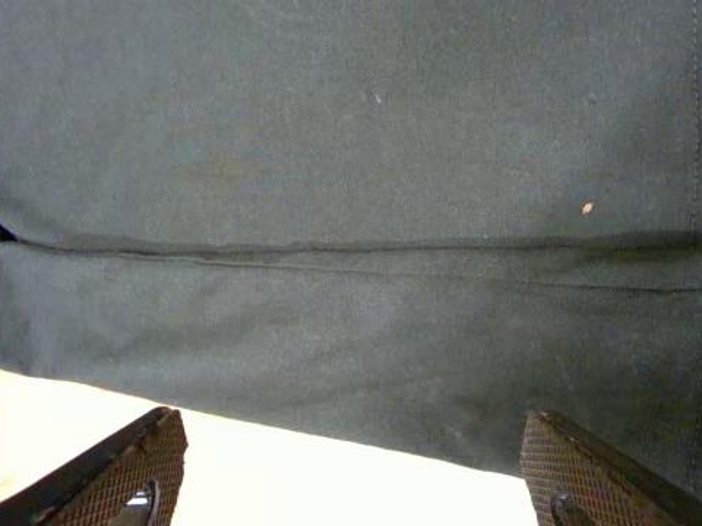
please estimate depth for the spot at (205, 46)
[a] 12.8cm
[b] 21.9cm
b
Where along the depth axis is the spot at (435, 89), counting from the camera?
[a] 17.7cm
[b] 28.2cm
a
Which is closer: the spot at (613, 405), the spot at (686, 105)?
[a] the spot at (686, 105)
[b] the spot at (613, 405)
a
